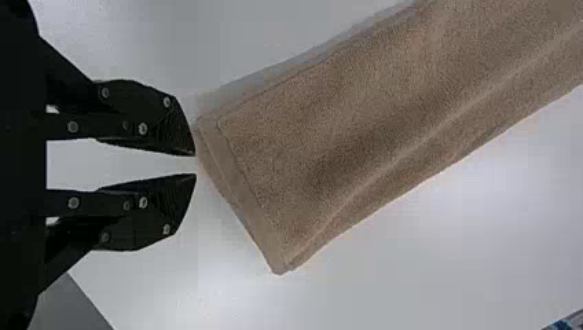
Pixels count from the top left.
<question>Which one's further back, the surface at (370, 310) or the surface at (143, 37)? Reply in plain English.</question>
<answer>the surface at (370, 310)</answer>
<question>Need depth of the surface at (354, 132) from the camera. Reply in plain English.</question>
<answer>Estimated at 263mm.</answer>
<question>Measure how far the surface at (354, 132) and the surface at (143, 37) are from each other. Reply in plain English.</question>
<answer>Close to 180mm.</answer>
<question>need distance the surface at (370, 310) to the surface at (211, 294)
Reply in plain English.</question>
<answer>About 185mm apart.</answer>
<question>Compared with the surface at (211, 294), is the surface at (282, 147) farther from the camera? Reply YES or NO.</question>
<answer>NO</answer>
